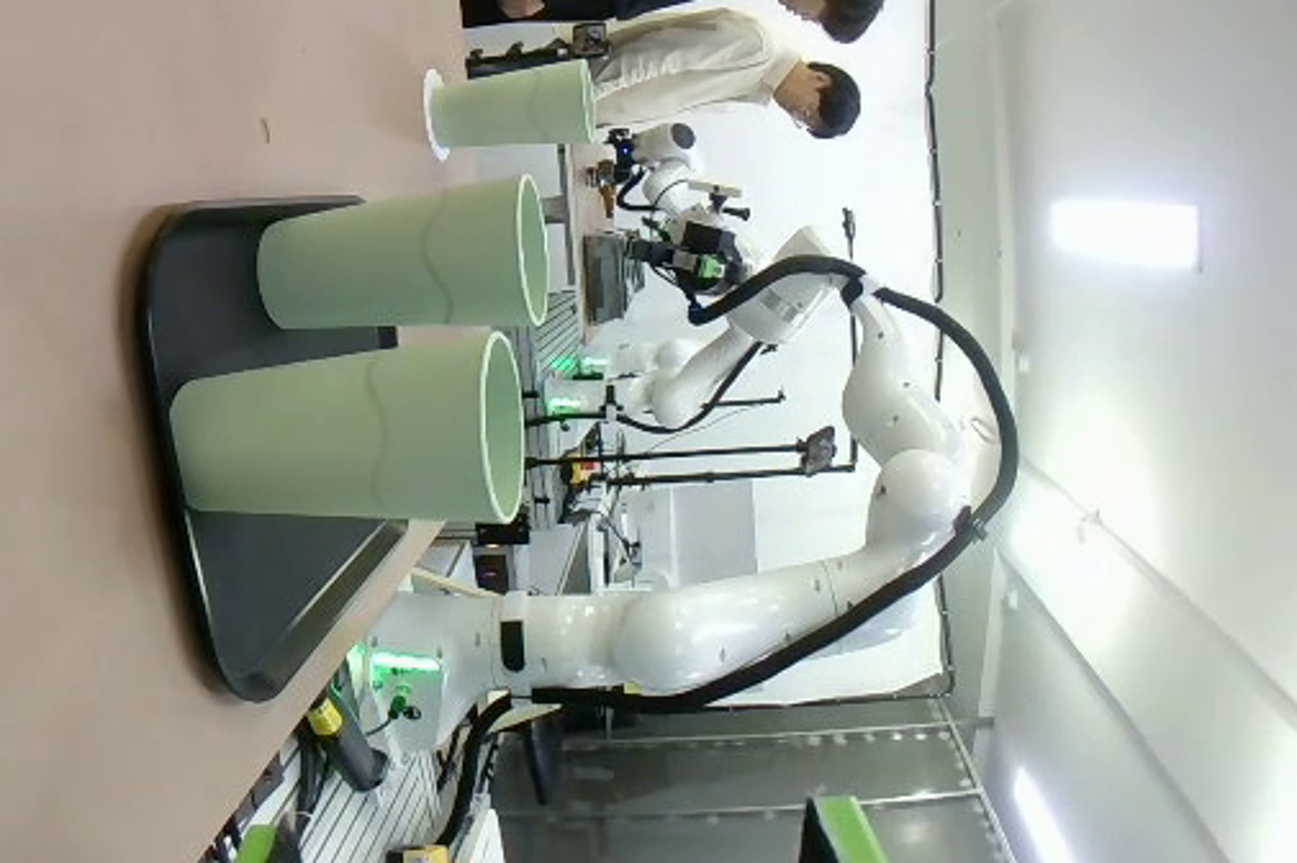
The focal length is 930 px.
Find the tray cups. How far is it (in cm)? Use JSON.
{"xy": [355, 422], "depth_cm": 38.5}
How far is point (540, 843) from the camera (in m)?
4.30
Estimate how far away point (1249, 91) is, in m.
1.87
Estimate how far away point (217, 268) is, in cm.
45.7
